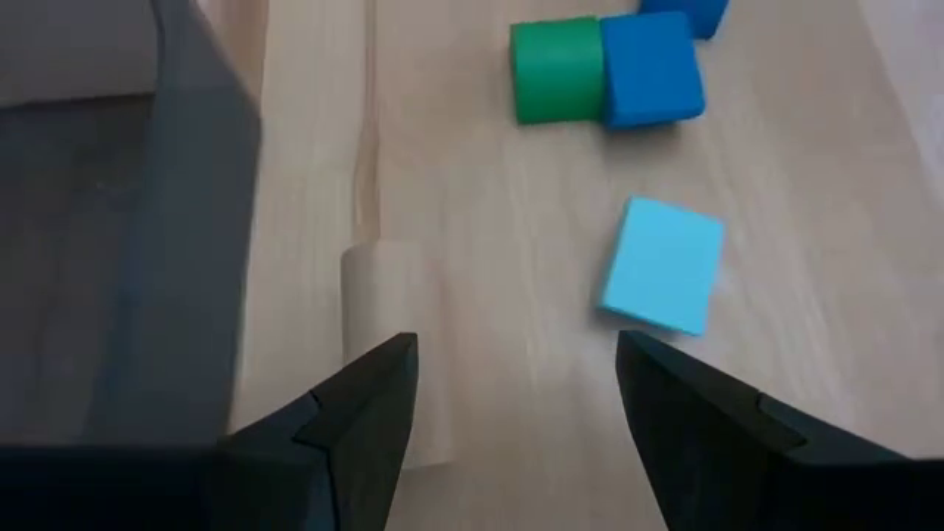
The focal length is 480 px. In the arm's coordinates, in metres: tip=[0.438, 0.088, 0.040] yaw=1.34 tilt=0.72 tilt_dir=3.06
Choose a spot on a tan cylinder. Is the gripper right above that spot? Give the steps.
Tan cylinder: at (387, 319)
Where the gripper would land: (527, 374)
Gap right in the image ≈ -0.038 m
Gap up in the image ≈ 0.012 m
Image right, in the arm's axes = (cos(yaw), sin(yaw)) = (cos(1.34), sin(1.34)) = (0.229, 0.973)
Image up, in the arm's axes = (-sin(yaw), cos(yaw)) = (-0.973, 0.229)
Move = gap right * image right + gap up * image up = -0.038 * (0.229, 0.973) + 0.012 * (-0.973, 0.229) = (-0.020, -0.034) m
New position = tip + move = (0.438, 0.088) + (-0.020, -0.034) = (0.418, 0.054) m
Length of the move = sqrt((-0.020)^2 + (-0.034)^2) = 0.039 m
Lined up (within 0.02 m)? 0.039 >= 0.02, so no
